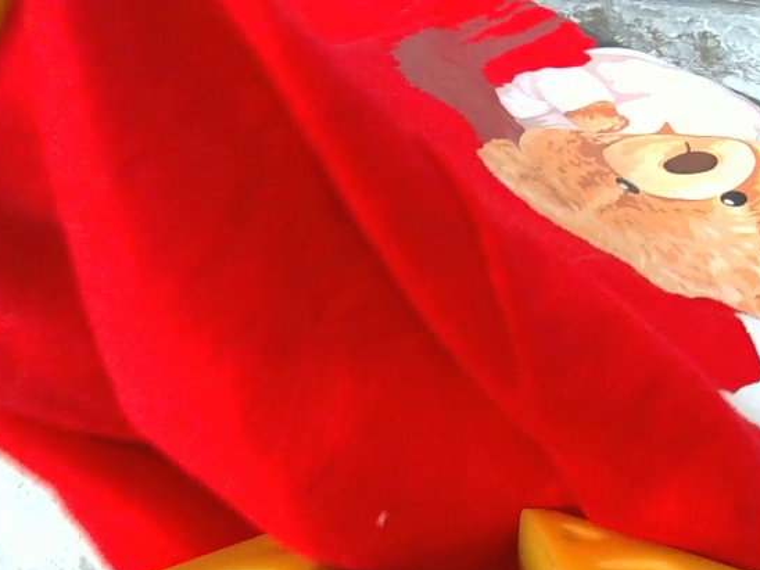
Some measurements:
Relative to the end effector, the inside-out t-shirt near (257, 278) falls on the left.
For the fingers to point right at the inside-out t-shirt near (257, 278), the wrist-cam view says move up.
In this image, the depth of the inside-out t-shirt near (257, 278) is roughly 7.7 centimetres.
